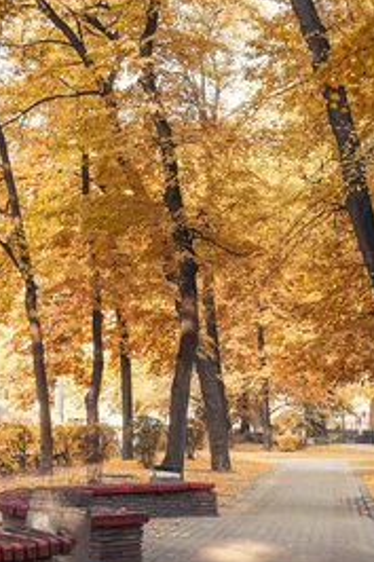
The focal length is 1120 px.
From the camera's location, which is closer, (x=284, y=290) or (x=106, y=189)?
(x=106, y=189)

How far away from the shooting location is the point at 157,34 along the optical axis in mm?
20882

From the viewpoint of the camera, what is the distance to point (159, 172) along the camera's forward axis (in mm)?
23151

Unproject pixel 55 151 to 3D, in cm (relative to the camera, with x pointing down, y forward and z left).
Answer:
(-278, 2383, 280)

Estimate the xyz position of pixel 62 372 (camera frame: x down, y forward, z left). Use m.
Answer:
(2.80, 34.67, 3.82)

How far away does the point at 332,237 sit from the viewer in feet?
69.4

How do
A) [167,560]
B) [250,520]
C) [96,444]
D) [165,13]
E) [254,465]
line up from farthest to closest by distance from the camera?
[254,465] → [96,444] → [165,13] → [250,520] → [167,560]

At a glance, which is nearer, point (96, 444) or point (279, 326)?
point (96, 444)

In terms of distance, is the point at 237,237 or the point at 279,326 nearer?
the point at 237,237

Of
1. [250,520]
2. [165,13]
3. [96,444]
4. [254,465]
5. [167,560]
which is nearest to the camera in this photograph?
[167,560]

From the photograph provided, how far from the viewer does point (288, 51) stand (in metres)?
18.6

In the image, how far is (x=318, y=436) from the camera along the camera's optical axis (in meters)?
66.9

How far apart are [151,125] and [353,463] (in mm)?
22988

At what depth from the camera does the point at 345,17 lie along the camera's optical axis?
19044mm

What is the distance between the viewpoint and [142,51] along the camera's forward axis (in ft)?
71.7

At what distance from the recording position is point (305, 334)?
3666 cm

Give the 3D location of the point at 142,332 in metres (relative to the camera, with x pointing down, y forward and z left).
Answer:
(1.40, 30.71, 1.21)

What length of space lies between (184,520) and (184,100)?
1024cm

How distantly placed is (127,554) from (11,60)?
58.1 feet

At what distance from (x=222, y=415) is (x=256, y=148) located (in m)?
8.80

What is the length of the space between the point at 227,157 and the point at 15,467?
37.0 ft

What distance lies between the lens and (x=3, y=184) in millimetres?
27912

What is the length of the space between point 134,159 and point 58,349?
12.3 metres
